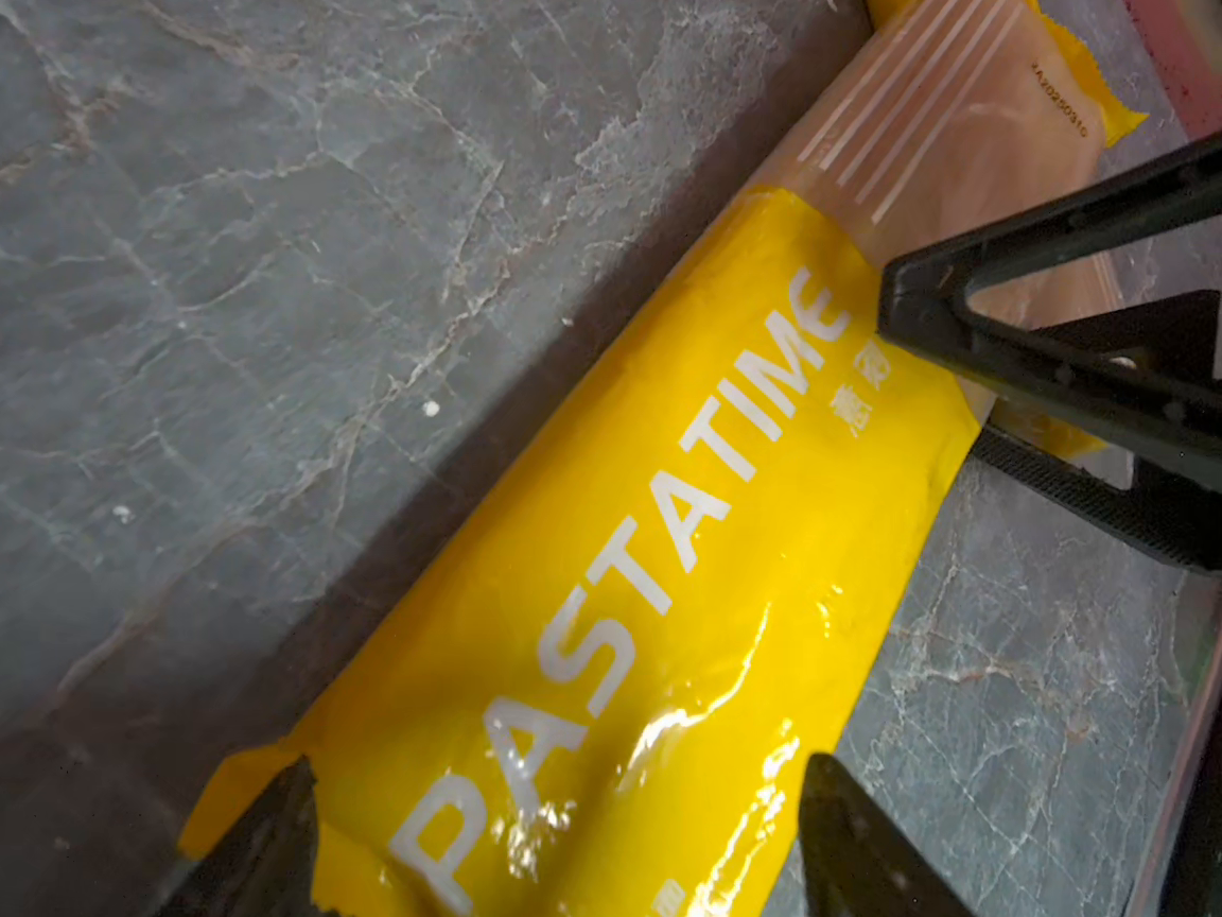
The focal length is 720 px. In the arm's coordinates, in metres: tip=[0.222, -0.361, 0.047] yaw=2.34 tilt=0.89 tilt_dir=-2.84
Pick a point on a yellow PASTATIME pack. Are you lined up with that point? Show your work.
Yellow PASTATIME pack: pixel (562, 737)
Going straight down, the gripper lands at: (511, 788)
Offset right in the image ~ 0.008 m
Offset up in the image ~ 0.006 m
Image right, in the arm's axes = (cos(yaw), sin(yaw)) = (cos(2.34), sin(2.34)) = (-0.696, 0.718)
Image up, in the arm's axes = (-sin(yaw), cos(yaw)) = (-0.718, -0.696)
Move = offset right * image right + offset up * image up = 0.008 * (-0.696, 0.718) + 0.006 * (-0.718, -0.696) = (-0.010, 0.002) m
New position = tip + move = (0.222, -0.361) + (-0.010, 0.002) = (0.212, -0.359) m
Distance to move = sqrt((-0.010)**2 + 0.002**2) = 0.010 m
Lined up (within 0.02 m)? 0.010 < 0.02, so yes
